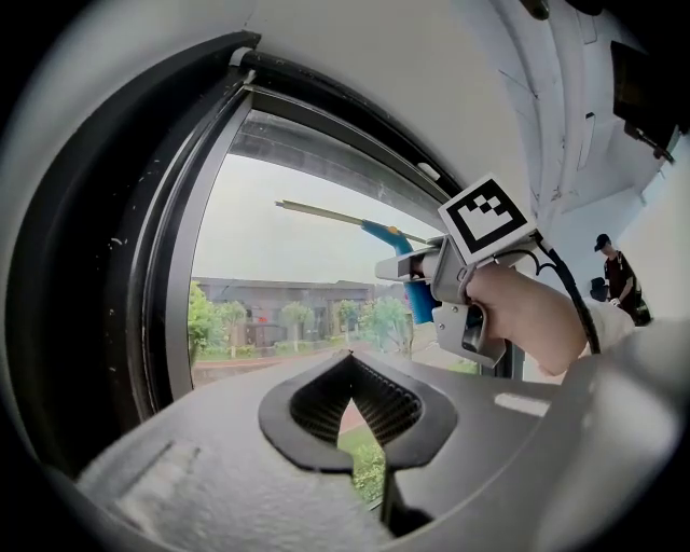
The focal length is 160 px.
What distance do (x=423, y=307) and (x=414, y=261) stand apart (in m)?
0.06

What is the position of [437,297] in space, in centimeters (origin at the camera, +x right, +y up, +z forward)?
(8.2, -2.3, 13.8)

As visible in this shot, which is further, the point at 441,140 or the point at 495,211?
the point at 441,140

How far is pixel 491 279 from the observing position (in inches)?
4.26

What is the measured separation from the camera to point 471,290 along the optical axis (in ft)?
0.39

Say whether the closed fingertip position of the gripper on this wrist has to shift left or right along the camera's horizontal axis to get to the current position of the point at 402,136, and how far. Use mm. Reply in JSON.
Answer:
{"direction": "right", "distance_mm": 93}

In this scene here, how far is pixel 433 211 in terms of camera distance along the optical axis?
480 mm

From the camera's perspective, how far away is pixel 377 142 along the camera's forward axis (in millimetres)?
233

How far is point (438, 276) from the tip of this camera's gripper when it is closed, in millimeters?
91

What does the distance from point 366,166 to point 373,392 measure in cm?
39.6

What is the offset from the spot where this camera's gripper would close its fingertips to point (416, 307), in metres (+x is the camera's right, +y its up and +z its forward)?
(0.074, 0.011, 0.075)

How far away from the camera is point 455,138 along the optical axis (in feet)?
1.11

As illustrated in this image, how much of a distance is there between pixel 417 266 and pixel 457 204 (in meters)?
0.07

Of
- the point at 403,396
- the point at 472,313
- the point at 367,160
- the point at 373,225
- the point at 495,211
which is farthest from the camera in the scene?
the point at 367,160

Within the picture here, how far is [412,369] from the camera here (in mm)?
77

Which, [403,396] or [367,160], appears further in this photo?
[367,160]

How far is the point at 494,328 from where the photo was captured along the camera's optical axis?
111mm

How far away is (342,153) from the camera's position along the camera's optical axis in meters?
0.29

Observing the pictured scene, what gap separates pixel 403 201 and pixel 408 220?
0.174ft

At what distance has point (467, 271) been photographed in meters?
0.12

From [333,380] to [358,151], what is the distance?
1.349 feet

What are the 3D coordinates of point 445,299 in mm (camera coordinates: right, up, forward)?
(89, -24, 134)

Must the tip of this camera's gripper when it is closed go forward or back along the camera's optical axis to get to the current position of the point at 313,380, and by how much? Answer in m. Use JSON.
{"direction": "back", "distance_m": 0.041}

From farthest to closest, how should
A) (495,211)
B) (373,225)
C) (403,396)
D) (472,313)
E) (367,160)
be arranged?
(367,160), (373,225), (472,313), (495,211), (403,396)

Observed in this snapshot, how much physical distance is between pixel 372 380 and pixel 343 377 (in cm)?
2.0

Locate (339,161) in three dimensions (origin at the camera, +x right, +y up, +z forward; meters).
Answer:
(-0.018, 0.224, 0.289)
